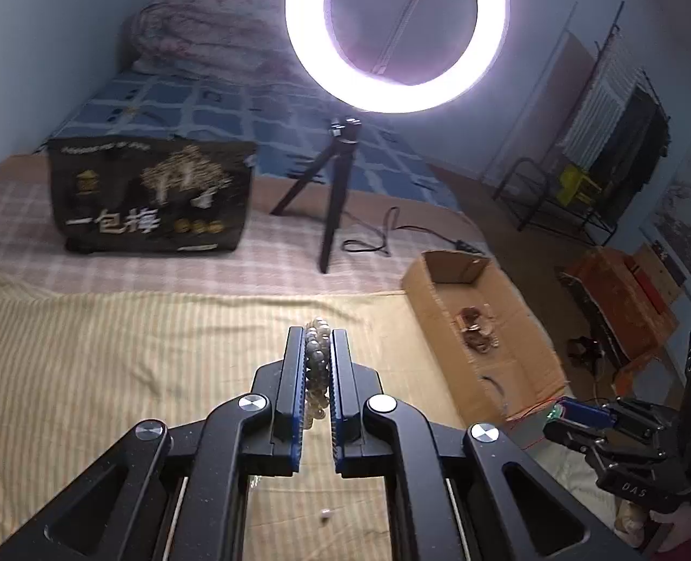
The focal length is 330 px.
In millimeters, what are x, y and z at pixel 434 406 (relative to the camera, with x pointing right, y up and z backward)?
(106, -148, -365)

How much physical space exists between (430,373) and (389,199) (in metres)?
0.393

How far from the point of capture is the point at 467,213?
169.2 centimetres

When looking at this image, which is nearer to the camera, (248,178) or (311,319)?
(248,178)

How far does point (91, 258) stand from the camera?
305mm

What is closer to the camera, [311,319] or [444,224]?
[311,319]

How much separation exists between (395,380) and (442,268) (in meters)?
0.207

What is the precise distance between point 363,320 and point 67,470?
1.195 feet

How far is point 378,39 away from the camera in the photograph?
0.285 m

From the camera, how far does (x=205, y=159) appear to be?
0.308m

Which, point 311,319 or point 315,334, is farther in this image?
point 311,319

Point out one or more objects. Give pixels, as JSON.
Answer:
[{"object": "white pearl necklace", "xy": [316, 372]}]

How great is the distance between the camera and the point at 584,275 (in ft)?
4.853

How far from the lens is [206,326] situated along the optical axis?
32.1 cm

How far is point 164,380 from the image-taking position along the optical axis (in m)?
0.264

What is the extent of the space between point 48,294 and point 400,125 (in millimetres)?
1877

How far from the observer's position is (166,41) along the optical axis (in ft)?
2.289

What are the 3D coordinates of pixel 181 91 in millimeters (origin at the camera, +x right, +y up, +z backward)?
(-447, 522, -736)
